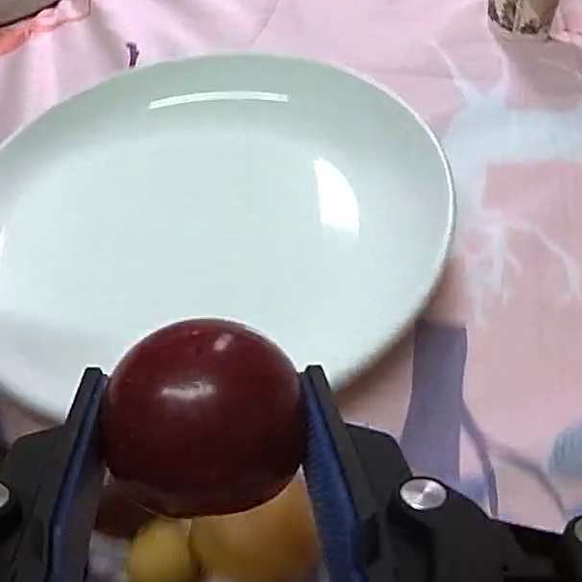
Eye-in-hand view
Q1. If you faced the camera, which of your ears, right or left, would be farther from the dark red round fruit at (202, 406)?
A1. Left

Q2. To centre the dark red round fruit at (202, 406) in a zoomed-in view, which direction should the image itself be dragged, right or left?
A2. Right

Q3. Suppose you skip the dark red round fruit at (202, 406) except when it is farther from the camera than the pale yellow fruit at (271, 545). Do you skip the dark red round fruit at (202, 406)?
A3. Yes

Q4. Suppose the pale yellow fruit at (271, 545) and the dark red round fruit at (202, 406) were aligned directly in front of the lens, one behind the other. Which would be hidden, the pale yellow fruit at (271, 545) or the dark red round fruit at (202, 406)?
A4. The pale yellow fruit

